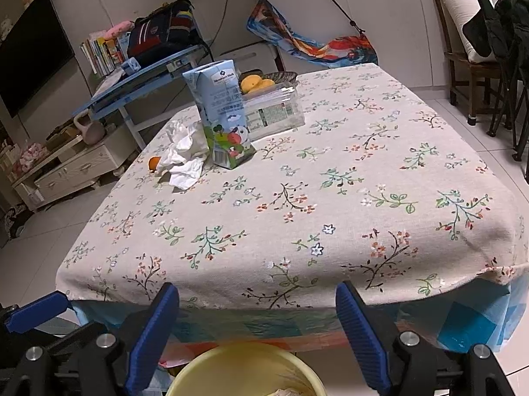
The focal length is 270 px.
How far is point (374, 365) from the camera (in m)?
0.07
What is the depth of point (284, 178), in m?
0.26
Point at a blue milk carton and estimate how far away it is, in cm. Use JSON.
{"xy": [214, 89], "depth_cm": 25.5}
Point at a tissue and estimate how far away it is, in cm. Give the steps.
Location: (183, 159)
Edge pixels: (166, 149), (205, 159)
Size in the image = sqrt((205 - 166)^2 + (159 - 149)^2) = 40 px
Physical size ≈ 5.2 cm
Depth = focal length * physical size / size in the image = 270 * 5.2 / 40 = 35.1 cm
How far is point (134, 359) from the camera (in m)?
0.07
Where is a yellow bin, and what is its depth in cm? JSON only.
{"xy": [214, 391], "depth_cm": 35.9}
